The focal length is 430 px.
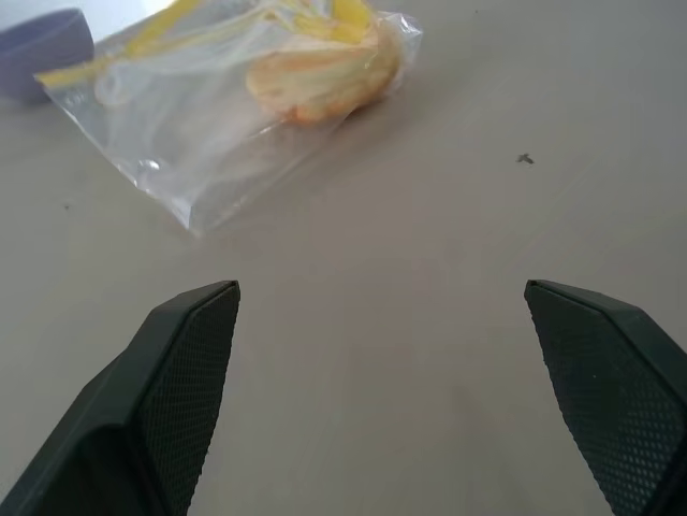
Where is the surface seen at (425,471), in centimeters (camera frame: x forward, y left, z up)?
(11.1, -2.2, -5.6)

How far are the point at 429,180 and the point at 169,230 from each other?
0.447ft

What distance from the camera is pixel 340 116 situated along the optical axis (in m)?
0.241

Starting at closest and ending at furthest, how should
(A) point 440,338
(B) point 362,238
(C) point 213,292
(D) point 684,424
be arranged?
(D) point 684,424
(C) point 213,292
(A) point 440,338
(B) point 362,238

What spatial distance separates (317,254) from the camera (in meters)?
0.189

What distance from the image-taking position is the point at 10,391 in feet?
0.567

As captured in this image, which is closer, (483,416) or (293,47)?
(483,416)

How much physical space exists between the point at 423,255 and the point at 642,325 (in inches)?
4.26

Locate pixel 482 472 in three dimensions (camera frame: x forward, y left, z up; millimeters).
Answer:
(101, -33, -51)

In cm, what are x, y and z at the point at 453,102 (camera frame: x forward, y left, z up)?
(24.7, -6.4, 9.2)

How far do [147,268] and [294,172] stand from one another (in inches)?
3.57

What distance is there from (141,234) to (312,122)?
11.1 cm

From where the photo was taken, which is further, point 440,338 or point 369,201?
point 369,201

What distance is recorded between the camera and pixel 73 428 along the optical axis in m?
0.055

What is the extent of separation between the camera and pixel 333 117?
0.238 metres

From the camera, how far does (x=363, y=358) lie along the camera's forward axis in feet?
0.492

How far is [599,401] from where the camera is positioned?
0.244ft

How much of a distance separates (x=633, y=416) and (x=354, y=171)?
0.178 meters

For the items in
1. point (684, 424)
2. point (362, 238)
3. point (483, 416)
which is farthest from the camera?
point (362, 238)

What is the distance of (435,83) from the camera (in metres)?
0.265

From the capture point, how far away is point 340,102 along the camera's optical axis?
0.762 feet

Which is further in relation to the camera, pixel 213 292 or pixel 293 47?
pixel 293 47

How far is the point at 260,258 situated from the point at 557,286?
0.437 feet
